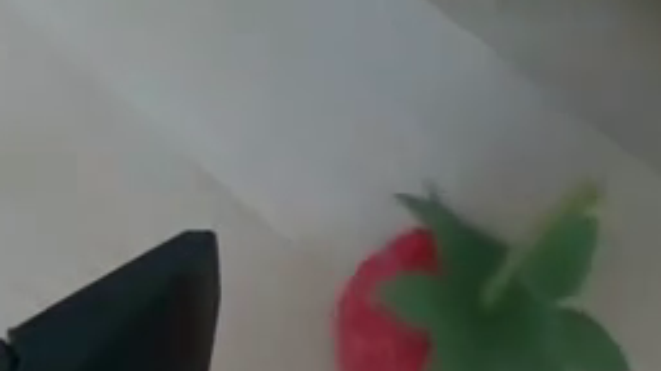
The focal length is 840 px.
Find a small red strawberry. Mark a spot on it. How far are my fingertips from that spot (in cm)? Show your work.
Where the fingertips would meet: pixel (459, 276), depth ~ 11.0 cm
Small red strawberry: pixel (464, 341), depth ~ 10.3 cm
Ahead = object depth - fingertip depth = 10.3 - 11.0 = -0.7 cm
Right of the fingertips ~ 0.0 cm
Down from the fingertips ~ 0.7 cm
Straight-line distance = sqrt(ahead**2 + right**2 + down**2) = sqrt((-0.7)**2 + 0.0**2 + 0.7**2) = 1.0 cm
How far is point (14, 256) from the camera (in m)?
0.149
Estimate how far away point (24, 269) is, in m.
0.149
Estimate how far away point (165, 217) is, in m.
0.144
